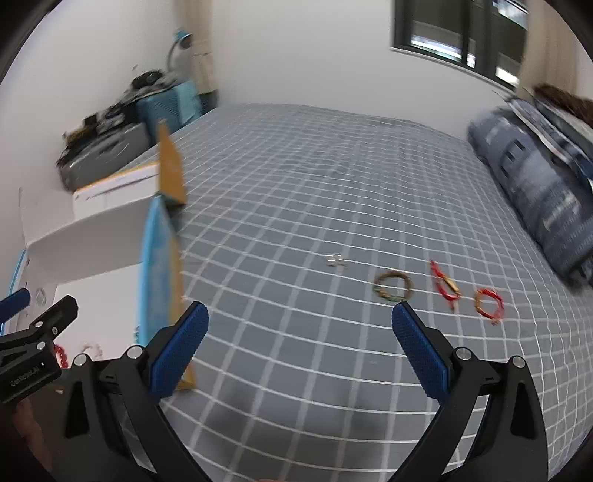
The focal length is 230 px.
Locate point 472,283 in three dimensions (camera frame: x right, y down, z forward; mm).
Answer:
(300, 75, 318)

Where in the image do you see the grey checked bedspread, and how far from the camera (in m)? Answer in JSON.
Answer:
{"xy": [297, 207], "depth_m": 0.471}

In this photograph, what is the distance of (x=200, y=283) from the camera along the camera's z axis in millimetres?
309

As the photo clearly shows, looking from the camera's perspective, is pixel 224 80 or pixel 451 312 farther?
pixel 224 80

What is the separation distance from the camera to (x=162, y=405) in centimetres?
17.5

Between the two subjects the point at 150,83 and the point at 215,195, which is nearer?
the point at 215,195

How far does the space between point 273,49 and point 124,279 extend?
1.204m

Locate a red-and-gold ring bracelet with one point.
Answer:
(490, 304)

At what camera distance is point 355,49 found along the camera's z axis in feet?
2.536

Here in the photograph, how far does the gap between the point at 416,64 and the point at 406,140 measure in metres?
0.427

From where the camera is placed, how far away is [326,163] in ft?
2.152

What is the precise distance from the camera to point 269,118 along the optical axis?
936 millimetres

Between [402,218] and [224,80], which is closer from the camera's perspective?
[402,218]

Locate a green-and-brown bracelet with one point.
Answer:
(394,286)

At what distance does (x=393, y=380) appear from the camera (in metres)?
0.215

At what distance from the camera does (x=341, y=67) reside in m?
0.857

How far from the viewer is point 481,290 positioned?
299 mm

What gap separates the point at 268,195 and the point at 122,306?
0.376m

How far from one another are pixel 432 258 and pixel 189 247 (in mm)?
432

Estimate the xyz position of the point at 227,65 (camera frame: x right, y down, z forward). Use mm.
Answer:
(-430, -995, 960)
